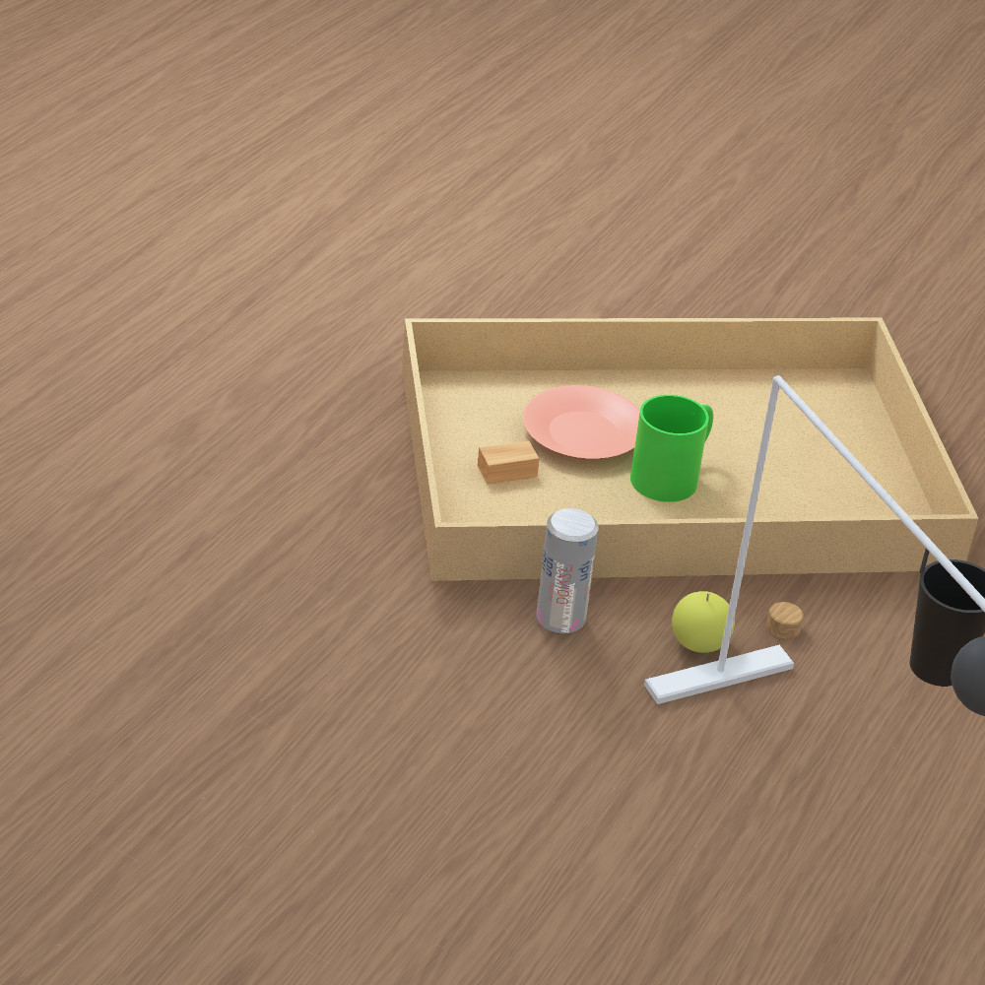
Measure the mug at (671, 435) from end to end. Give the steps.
Real size ≈ 12.4 cm
Endpoints: (655, 500), (681, 395)
Size in the image = √((681 - 655)² + (500 - 395)²) = 108 px
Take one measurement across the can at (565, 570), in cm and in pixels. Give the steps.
Real size ≈ 5.1 cm
Endpoints: (542, 568), (591, 574)
Size in the image = √((591 - 542)² + (574 - 568)²) = 49 px
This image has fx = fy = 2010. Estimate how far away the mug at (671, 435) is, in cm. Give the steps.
Depth = focal length × real size / size in the image = 2010 × 12.4 / 108 = 230.8 cm
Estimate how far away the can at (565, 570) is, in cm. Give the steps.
Depth = focal length × real size / size in the image = 2010 × 5.1 / 49 = 209.2 cm
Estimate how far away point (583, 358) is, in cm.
249.1
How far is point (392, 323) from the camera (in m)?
2.559
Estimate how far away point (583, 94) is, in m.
3.103
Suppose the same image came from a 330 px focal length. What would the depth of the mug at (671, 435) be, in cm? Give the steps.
Depth = focal length × real size / size in the image = 330 × 12.4 / 108 = 37.9 cm
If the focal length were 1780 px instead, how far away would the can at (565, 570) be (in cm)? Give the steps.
Depth = focal length × real size / size in the image = 1780 × 5.1 / 49 = 185.3 cm
